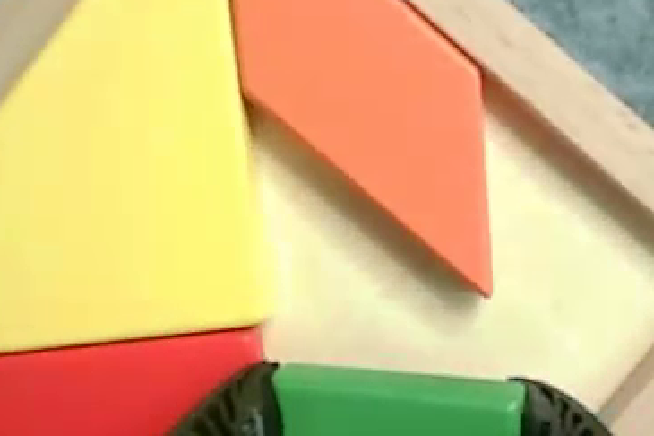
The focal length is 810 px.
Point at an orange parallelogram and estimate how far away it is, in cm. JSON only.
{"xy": [357, 65], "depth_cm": 11.9}
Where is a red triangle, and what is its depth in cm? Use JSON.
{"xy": [31, 429], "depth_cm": 12.1}
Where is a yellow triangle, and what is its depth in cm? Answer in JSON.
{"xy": [83, 189], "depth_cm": 11.8}
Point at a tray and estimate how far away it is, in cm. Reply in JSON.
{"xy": [620, 155], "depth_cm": 12.5}
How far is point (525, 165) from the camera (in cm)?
12.9
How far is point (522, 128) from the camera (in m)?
0.128
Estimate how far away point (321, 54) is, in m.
0.119
